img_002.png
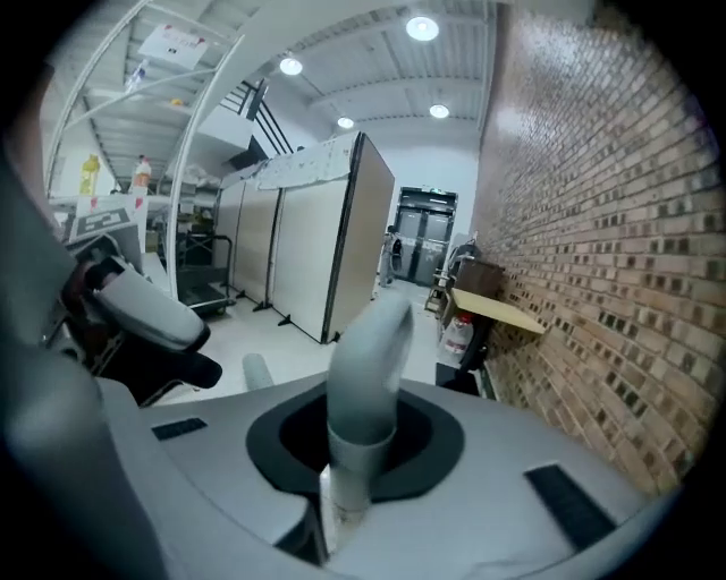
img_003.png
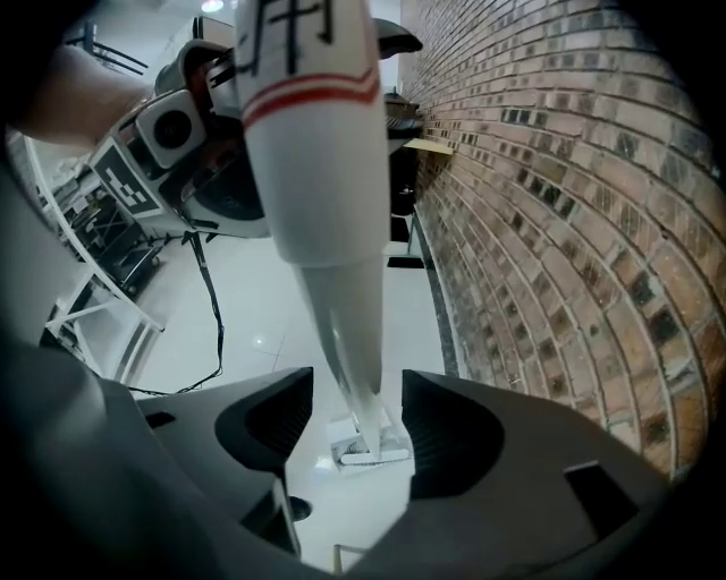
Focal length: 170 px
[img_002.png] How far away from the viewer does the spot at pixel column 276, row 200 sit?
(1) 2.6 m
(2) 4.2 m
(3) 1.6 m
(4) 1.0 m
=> 3
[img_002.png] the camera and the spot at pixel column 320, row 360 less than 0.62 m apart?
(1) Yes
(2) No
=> 2
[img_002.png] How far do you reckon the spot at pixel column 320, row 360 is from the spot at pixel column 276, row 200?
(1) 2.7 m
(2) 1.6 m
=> 2
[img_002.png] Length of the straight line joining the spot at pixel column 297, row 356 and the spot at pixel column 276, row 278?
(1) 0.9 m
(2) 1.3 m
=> 1
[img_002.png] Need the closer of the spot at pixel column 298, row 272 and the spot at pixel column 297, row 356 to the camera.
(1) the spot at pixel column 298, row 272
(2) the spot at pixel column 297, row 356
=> 2
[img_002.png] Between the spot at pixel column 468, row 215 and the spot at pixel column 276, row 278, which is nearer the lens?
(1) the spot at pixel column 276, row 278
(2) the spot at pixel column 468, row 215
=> 1
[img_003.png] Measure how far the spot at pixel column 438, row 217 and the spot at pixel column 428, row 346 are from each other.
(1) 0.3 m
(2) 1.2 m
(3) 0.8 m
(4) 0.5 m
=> 3
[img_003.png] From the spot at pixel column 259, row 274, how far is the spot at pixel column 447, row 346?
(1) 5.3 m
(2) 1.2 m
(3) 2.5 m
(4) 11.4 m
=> 2
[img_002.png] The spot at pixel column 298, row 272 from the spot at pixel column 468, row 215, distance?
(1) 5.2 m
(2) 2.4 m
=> 1
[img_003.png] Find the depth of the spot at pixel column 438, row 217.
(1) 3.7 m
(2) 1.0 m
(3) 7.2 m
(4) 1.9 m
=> 2
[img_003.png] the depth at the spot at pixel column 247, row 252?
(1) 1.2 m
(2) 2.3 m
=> 1
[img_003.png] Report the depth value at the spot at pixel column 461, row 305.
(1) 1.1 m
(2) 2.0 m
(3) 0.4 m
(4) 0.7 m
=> 4
